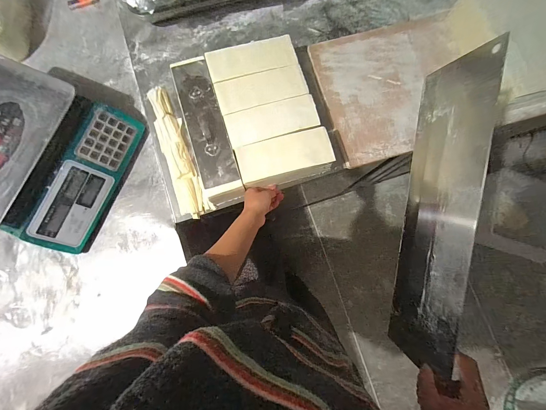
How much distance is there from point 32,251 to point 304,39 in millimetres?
838

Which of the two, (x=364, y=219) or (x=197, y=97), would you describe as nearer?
(x=197, y=97)

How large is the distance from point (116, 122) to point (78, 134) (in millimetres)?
82

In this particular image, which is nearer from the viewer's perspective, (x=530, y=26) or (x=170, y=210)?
(x=170, y=210)

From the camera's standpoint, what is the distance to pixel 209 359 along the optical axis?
211mm

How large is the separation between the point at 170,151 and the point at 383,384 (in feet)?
4.660

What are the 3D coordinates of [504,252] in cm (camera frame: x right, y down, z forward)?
(130.0, 26.8, 139.2)

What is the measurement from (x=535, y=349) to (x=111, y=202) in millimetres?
1920

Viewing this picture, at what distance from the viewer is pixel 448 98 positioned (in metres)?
0.358

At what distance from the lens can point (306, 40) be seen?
0.666 m

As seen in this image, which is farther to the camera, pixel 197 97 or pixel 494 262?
pixel 494 262

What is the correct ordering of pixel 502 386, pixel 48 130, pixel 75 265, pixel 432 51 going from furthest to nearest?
pixel 502 386
pixel 432 51
pixel 75 265
pixel 48 130

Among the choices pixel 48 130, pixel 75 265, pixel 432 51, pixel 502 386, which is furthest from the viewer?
pixel 502 386

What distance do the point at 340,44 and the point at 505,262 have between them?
1.492m

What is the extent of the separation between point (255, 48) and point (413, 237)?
527 millimetres

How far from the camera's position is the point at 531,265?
1349 millimetres

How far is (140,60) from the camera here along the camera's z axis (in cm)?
64.7

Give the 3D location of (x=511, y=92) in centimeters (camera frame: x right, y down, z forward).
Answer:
(55.9, -26.3, 58.1)

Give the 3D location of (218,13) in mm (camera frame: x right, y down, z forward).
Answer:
(-149, -525, 679)

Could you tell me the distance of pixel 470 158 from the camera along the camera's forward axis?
0.313 m

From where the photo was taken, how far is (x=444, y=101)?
0.365 metres

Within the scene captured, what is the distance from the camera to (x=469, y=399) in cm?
29.9

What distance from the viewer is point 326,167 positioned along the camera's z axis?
0.582 m
